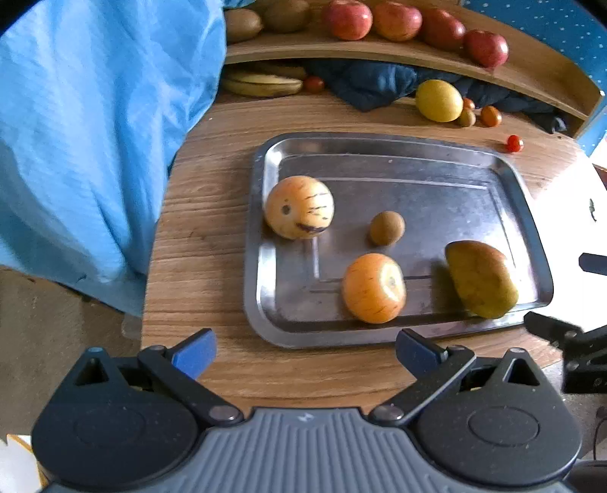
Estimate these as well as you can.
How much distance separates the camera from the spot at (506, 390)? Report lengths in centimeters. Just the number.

6

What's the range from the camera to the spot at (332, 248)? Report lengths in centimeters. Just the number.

23

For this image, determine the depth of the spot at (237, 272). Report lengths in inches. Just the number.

9

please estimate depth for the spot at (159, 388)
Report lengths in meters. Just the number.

0.07

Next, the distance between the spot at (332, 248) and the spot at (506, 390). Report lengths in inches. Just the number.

7

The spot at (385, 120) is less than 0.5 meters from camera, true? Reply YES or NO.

YES.

